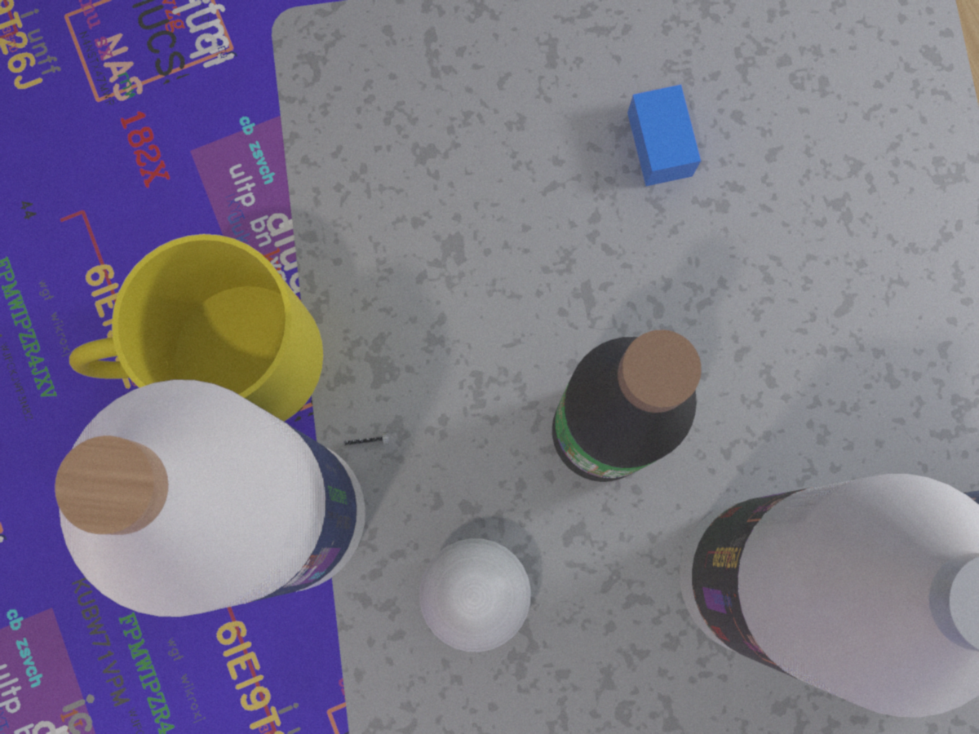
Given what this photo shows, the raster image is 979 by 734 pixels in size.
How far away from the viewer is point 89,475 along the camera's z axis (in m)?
0.338

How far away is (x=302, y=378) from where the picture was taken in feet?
2.012

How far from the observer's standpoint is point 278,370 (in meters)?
0.559

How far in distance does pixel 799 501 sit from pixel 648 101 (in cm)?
29.3

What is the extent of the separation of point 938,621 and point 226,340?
0.441m

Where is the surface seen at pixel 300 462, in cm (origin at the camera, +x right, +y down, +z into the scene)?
(-7.5, 3.8, 44.3)

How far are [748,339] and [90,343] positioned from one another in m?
0.370

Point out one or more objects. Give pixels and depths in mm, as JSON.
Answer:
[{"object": "mug", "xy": [210, 325], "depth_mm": 659}, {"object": "bolt", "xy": [370, 439], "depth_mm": 647}]

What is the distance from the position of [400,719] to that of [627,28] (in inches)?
17.17

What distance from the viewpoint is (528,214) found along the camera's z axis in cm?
67.3

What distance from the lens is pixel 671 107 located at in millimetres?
654

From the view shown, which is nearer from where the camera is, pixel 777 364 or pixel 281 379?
pixel 281 379

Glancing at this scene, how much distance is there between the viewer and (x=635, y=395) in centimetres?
42.2

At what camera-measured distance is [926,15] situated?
693 mm

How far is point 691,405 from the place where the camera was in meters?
0.503

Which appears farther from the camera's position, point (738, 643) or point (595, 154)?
point (595, 154)

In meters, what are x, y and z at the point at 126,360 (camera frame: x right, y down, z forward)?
(-0.181, -0.003, 0.554)

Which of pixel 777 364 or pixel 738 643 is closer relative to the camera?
pixel 738 643
